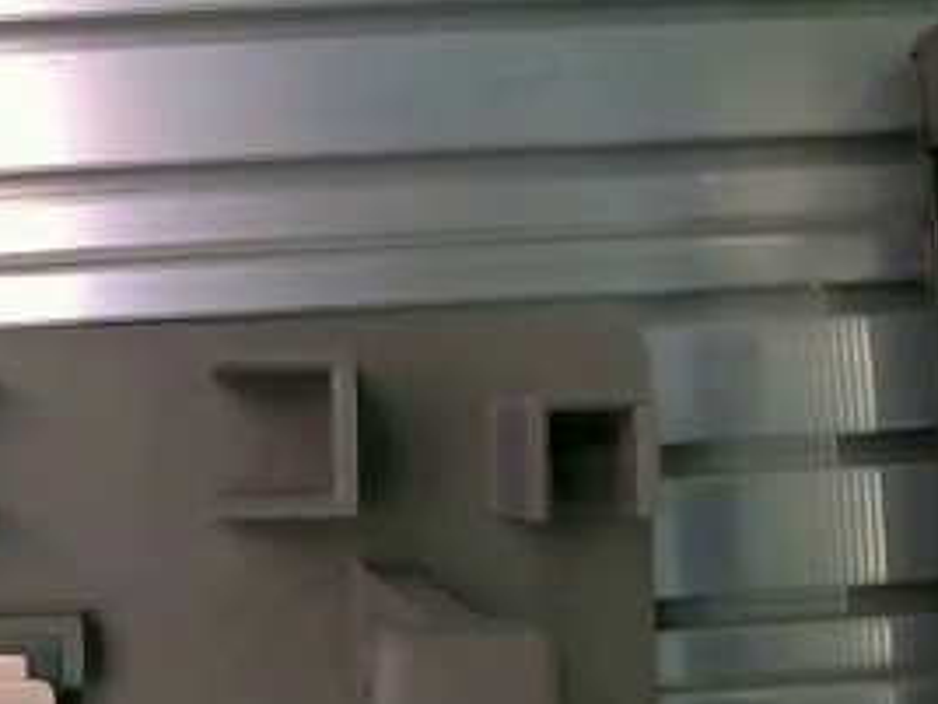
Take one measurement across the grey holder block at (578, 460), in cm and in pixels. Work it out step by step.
Actual span ~ 4.0 cm
Opposite edges: (491, 460), (656, 460)
Apparent span = 656 - 491 = 165 px
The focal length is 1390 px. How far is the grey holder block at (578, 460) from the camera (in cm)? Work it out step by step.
Depth = focal length * actual span / apparent span = 1390 * 4.0 / 165 = 33.7 cm
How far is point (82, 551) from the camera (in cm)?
35.0
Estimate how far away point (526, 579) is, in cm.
35.4
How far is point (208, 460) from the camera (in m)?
0.351
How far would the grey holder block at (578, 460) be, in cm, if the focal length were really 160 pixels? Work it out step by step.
Depth = focal length * actual span / apparent span = 160 * 4.0 / 165 = 3.9 cm
